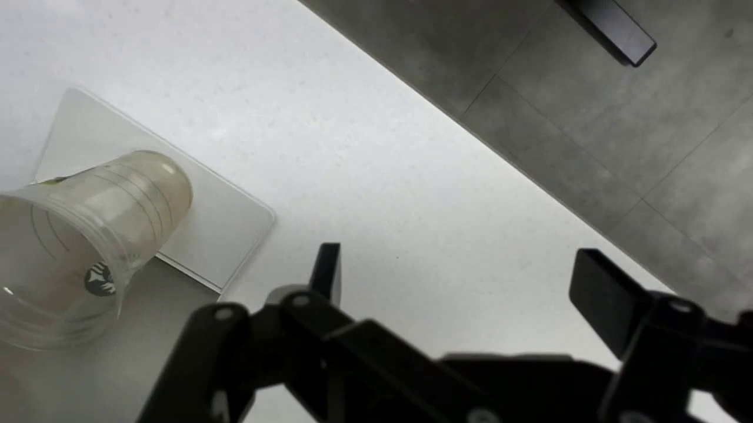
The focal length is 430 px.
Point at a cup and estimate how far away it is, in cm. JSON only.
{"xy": [133, 205], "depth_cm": 26.5}
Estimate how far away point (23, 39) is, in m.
0.328
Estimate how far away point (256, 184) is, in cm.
37.2
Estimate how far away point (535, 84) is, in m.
1.182
